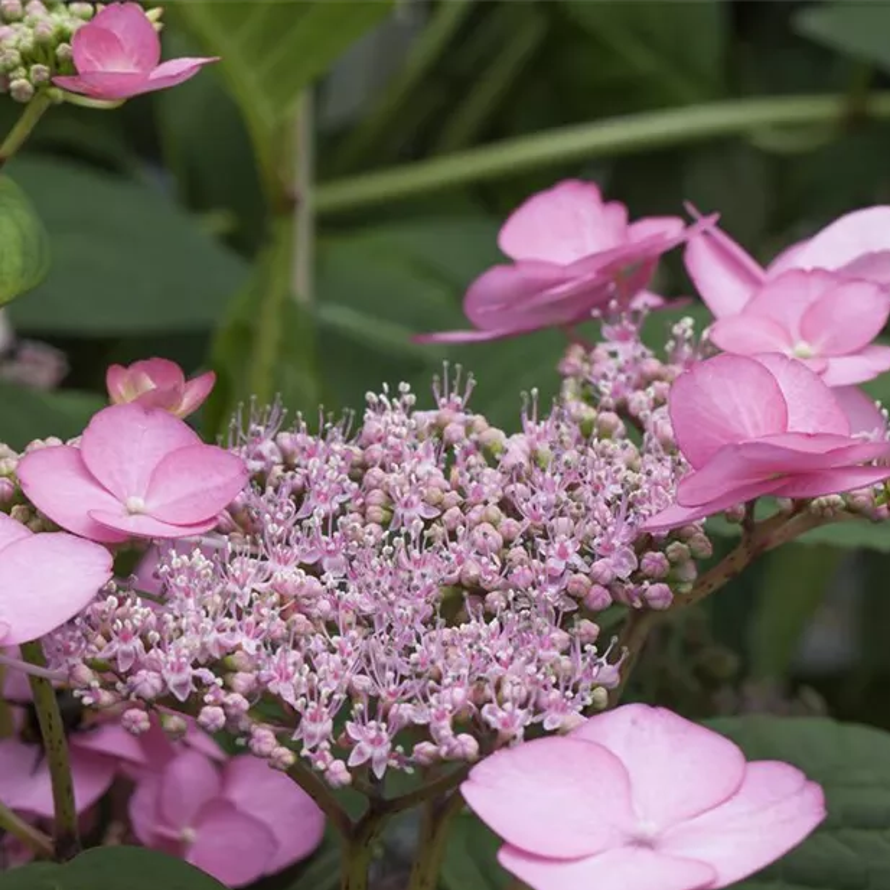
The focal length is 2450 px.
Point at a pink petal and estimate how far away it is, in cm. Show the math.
Position in the image: (606, 880)
Edges: (499, 860), (713, 880)
Apparent size = √((713 − 499)² + (880 − 860)²) = 215 px
Actual size ≈ 2.2 cm
Distance = focal length × actual size ÷ apparent size = 2450 × 2.2 ÷ 215 = 25.1 cm
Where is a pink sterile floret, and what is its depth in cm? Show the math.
Position in the image: (638, 811)
Edges: (476, 814), (822, 808)
Apparent size = √((822 − 476)² + (814 − 808)²) = 346 px
Actual size ≈ 3.6 cm
Distance = focal length × actual size ÷ apparent size = 2450 × 3.6 ÷ 346 = 25.5 cm
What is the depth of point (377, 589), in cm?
27.2
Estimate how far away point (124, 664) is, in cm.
26.4
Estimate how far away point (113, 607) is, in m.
0.267
